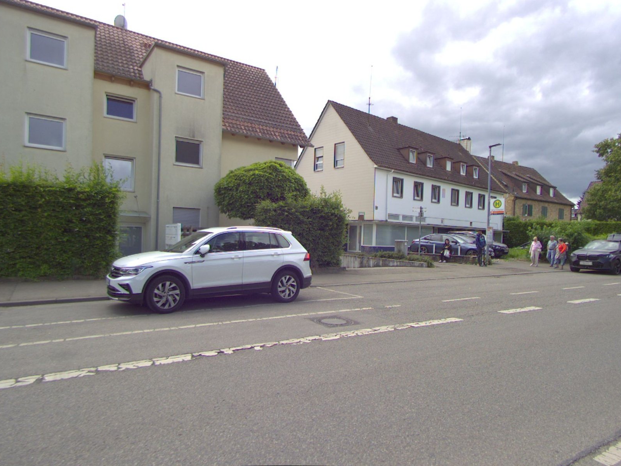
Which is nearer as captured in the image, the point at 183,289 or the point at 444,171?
the point at 183,289

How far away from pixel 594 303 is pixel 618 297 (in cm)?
174

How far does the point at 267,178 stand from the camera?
46.1 feet

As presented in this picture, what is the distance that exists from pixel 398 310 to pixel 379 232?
65.1 ft

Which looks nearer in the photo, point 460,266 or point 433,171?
point 460,266

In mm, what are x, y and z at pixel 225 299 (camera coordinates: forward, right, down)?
(8331, -1881, 1407)

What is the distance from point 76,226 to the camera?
992 cm

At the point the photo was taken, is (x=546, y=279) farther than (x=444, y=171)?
No

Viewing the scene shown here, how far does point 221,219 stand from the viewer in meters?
17.6

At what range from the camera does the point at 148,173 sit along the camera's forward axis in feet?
48.8

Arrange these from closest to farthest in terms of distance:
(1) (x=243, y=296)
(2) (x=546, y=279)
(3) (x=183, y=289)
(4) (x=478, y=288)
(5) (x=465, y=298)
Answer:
(3) (x=183, y=289)
(1) (x=243, y=296)
(5) (x=465, y=298)
(4) (x=478, y=288)
(2) (x=546, y=279)

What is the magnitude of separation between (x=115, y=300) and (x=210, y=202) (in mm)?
8815

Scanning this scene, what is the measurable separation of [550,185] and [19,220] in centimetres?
6196

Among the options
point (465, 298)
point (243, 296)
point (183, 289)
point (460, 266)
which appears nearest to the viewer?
point (183, 289)

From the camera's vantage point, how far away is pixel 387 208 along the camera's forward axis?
28814 mm

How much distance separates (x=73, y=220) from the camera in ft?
32.2

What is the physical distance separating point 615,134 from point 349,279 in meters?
25.7

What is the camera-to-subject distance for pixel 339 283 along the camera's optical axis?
11.8 meters

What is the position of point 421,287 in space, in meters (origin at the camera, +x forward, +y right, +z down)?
(11.46, 3.25, 1.55)

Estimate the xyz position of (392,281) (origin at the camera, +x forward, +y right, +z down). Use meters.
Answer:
(12.86, 2.71, 1.54)

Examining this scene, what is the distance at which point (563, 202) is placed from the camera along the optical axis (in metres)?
56.2

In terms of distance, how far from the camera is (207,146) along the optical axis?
1611cm

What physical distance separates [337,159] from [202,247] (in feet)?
82.3
